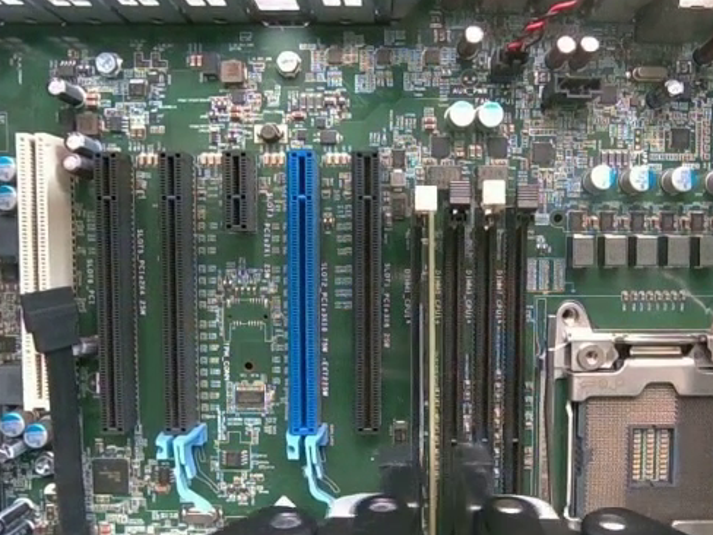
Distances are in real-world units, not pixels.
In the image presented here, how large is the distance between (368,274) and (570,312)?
0.068 metres

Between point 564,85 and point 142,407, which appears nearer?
point 564,85

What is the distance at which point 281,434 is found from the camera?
19.6cm

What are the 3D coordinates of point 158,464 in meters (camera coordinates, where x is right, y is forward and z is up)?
(-0.067, 0.199, -0.067)

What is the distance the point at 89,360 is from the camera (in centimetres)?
19.8

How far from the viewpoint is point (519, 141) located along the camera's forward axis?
0.187 meters

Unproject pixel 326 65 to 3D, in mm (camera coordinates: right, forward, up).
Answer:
(-10, 189, 66)

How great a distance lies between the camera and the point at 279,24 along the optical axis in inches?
7.46

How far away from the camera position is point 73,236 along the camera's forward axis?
7.73 inches

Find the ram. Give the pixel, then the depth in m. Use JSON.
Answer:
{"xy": [428, 348], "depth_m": 0.188}

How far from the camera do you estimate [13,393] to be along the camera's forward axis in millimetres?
196

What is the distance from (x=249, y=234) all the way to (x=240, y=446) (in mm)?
71

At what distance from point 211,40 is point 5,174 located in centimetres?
7.8

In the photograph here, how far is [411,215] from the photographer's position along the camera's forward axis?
0.620 ft

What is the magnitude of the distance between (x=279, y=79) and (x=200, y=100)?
27mm

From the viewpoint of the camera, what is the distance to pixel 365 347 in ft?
0.619
